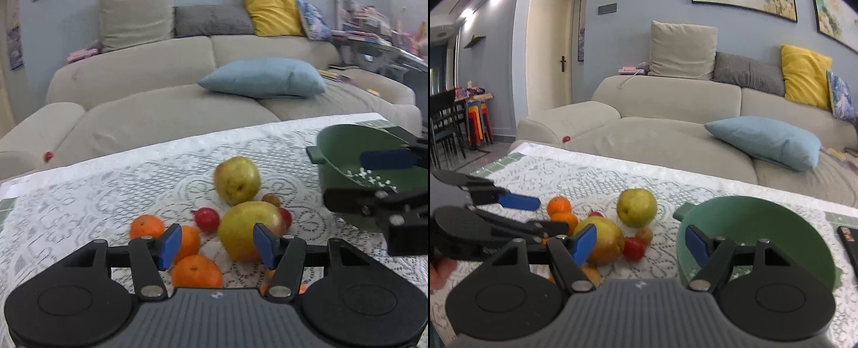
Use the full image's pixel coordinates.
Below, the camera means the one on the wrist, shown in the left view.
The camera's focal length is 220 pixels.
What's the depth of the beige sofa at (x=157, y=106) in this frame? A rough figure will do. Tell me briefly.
About 697mm.

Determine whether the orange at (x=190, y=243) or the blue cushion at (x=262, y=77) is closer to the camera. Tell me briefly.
the orange

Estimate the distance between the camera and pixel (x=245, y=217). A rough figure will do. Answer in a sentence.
The depth is 200mm.

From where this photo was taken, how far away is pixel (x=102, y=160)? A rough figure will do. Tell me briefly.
Close to 452mm.

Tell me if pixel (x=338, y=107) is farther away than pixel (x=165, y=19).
nope

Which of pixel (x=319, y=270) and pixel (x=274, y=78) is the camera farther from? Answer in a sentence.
The more distant is pixel (x=274, y=78).

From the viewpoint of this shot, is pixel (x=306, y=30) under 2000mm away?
yep

